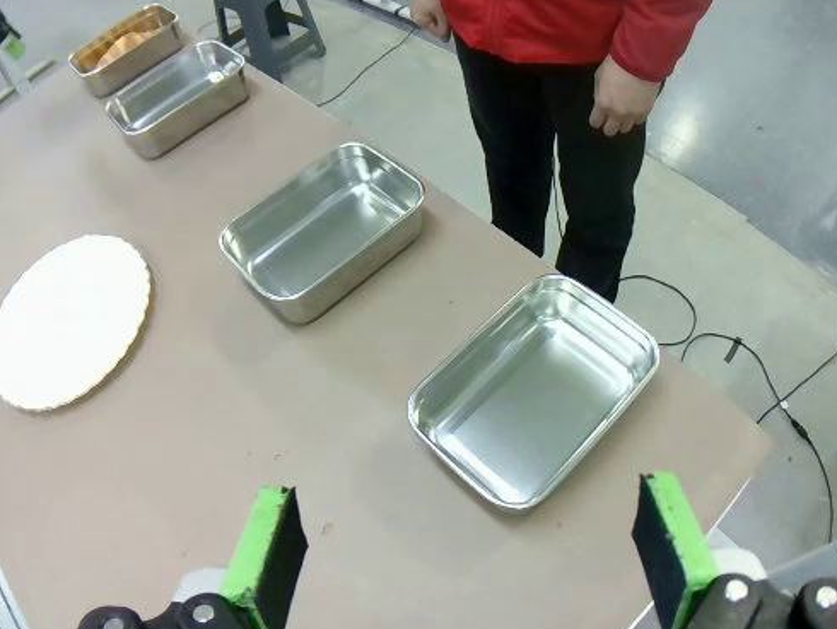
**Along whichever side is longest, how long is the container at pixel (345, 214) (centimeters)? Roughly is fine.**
19 cm.

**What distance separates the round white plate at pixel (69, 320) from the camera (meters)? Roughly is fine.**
0.59 m.

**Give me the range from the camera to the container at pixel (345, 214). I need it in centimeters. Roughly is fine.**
64 cm.

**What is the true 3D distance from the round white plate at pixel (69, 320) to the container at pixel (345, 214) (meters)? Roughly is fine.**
0.33 m.

